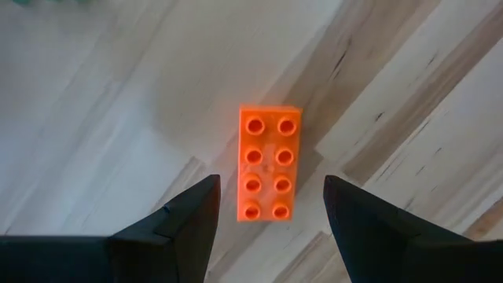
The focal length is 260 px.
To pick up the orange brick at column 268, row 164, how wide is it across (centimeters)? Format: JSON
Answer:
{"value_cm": 3.1}
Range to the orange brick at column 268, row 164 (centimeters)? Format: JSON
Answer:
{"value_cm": 13.5}
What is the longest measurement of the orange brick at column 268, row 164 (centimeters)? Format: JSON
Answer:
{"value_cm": 6.4}
